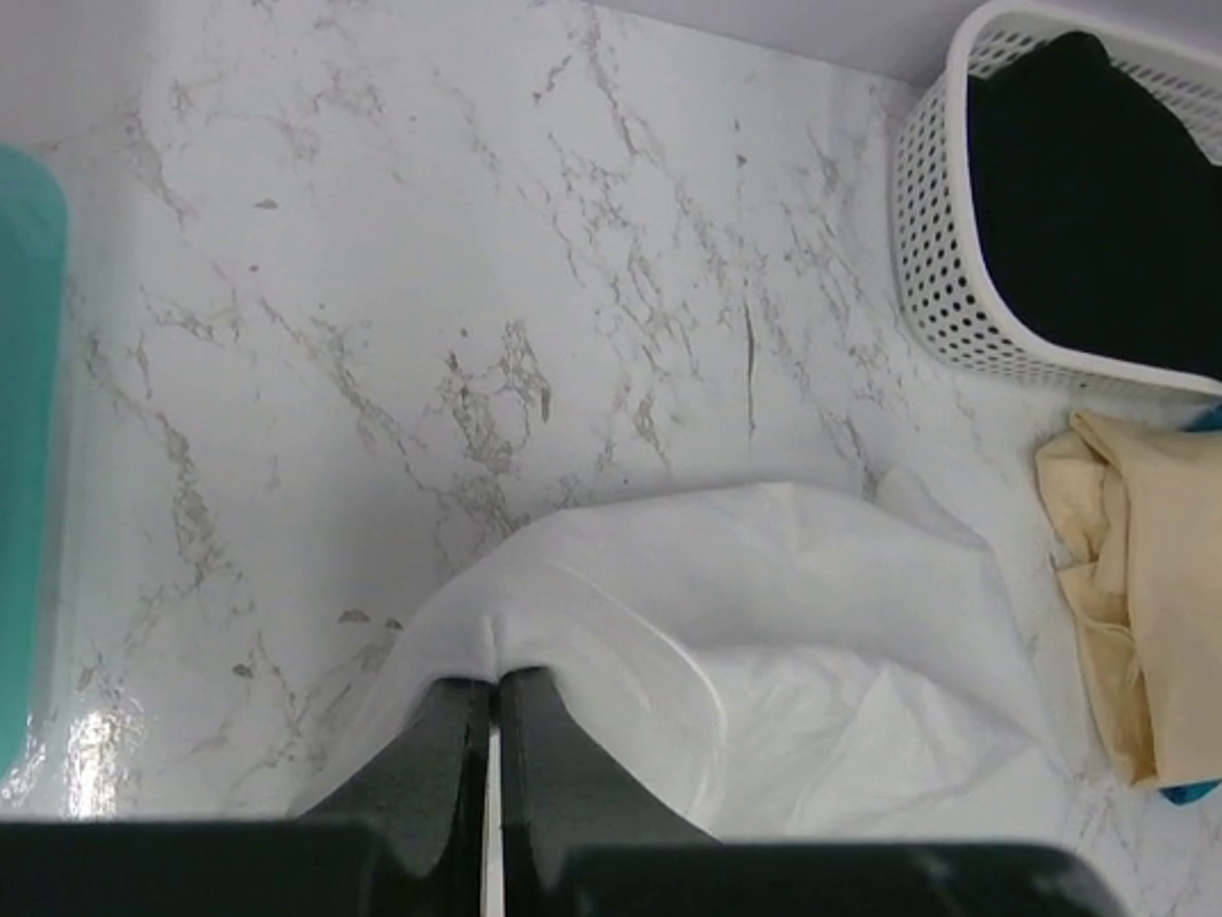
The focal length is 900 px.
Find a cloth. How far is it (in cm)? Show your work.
Pixel: (1127, 492)
Opposite edges: (1128, 424), (1128, 781)
Size in the image = 781 - 424 = 357 px
True size ~ 23.9 cm
Distance from the camera = focal length * true size / size in the image = 900 * 23.9 / 357 = 60.3 cm
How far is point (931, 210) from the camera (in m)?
0.550
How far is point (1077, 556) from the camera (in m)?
0.611
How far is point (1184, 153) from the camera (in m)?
0.639
